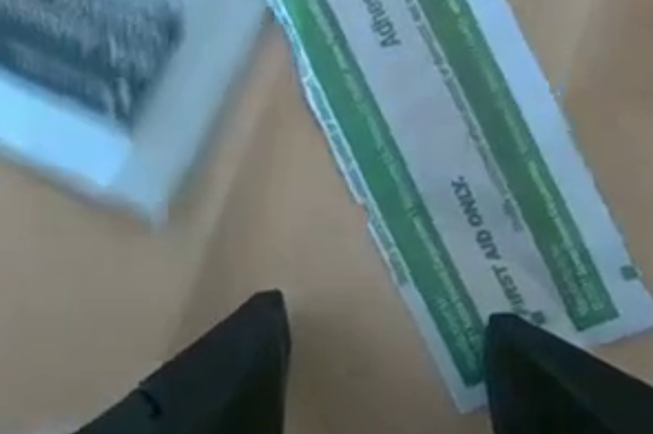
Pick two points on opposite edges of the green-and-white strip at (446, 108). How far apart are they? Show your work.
True span ≈ 3.8 cm
Endpoints: (337, 162), (538, 64)
Apparent span = √((538 − 337)² + (162 − 64)²) = 224 px
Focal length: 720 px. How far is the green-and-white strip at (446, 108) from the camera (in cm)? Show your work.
Depth = focal length × true span ÷ apparent span = 720 × 3.8 ÷ 224 = 12.2 cm
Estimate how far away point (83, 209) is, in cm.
10.9
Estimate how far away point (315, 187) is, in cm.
11.3
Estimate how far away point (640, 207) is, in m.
0.116
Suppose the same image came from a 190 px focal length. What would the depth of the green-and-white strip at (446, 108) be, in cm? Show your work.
Depth = focal length × true span ÷ apparent span = 190 × 3.8 ÷ 224 = 3.2 cm
